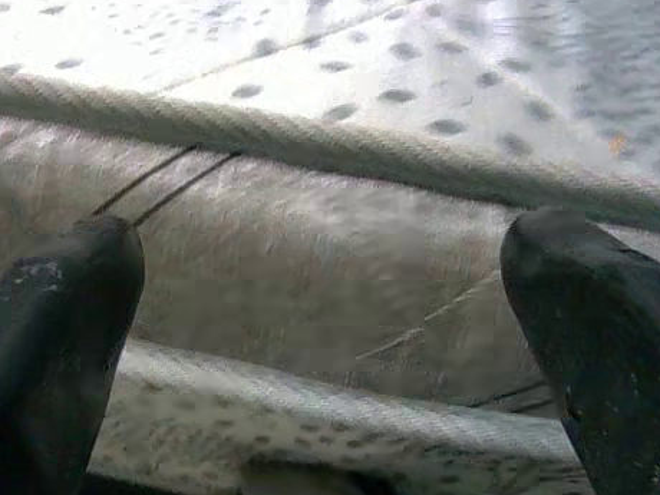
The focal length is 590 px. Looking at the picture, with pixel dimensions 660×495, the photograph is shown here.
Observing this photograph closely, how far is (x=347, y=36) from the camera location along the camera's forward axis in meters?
0.156

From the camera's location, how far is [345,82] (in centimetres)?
14.4

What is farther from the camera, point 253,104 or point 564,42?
point 564,42

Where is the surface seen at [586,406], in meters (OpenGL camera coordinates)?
(0.033, -0.021, -0.079)

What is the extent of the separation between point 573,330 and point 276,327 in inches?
3.08

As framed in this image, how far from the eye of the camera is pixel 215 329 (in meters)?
0.146

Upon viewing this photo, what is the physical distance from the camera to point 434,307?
0.445 feet

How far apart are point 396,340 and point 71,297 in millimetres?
87

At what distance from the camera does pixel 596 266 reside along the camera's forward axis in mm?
77

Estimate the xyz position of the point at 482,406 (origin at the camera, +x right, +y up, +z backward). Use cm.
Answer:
(3.7, -3.9, -14.8)

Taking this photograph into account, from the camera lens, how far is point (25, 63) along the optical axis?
139 millimetres

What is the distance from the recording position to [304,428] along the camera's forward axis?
0.165 metres

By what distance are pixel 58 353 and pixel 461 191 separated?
92 mm

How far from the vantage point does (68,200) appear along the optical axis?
13.5cm

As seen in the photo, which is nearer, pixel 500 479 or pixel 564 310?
pixel 564 310

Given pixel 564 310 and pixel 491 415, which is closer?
pixel 564 310

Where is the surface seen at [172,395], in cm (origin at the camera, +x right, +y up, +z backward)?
(-4.5, -4.2, -16.4)

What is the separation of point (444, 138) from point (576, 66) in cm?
5.0

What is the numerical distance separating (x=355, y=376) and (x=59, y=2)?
5.24 inches

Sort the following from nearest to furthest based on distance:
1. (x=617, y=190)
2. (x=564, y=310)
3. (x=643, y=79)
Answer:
(x=564, y=310), (x=617, y=190), (x=643, y=79)

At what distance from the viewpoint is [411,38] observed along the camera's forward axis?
15.8cm

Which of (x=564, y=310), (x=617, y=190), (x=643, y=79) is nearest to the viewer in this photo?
(x=564, y=310)

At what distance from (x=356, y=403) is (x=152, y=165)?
7.8 centimetres
